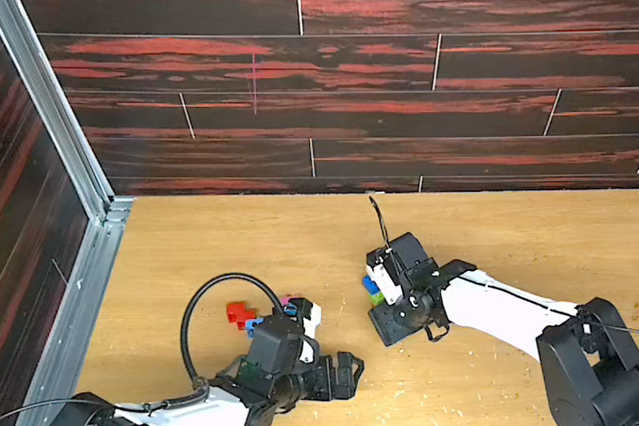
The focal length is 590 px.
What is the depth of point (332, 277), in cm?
110.6
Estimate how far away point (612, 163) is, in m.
1.185
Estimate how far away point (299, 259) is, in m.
1.143
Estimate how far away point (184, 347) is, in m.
0.797
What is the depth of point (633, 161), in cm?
119.2
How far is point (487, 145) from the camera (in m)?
1.146
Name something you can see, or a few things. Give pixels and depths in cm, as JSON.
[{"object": "small red lego brick", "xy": [235, 310], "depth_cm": 104.5}]
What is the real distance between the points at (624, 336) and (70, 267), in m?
1.023
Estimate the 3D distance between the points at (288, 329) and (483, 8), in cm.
58.5
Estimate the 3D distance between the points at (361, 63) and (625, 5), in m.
0.425
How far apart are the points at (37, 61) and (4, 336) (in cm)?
45.3
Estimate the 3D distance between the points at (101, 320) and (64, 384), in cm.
12.6
